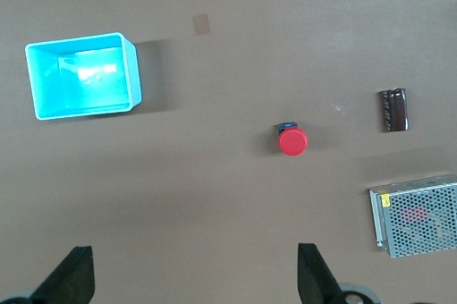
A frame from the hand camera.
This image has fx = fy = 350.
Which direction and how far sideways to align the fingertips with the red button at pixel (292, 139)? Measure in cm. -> Roughly 10.8 cm right.
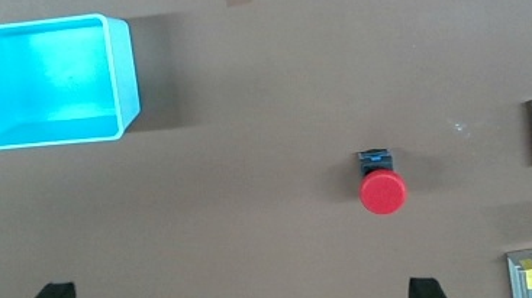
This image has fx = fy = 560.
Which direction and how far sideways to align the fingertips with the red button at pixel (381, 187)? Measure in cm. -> Roughly 9.3 cm right.
